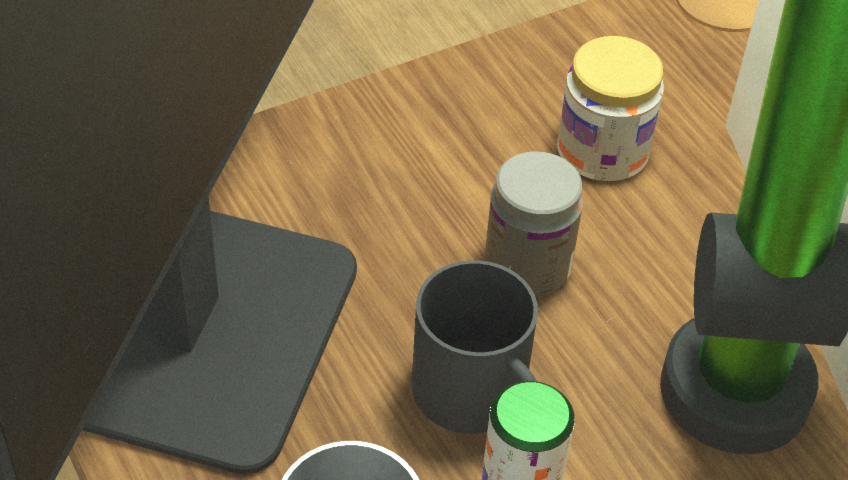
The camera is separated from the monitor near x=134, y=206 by 89.7 centimeters.
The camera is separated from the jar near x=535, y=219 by 110.5 centimeters.
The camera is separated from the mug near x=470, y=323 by 112.4 centimeters.
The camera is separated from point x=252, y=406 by 108.5 centimeters.
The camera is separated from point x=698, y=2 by 140.9 centimeters.
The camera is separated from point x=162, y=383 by 109.5 centimeters.
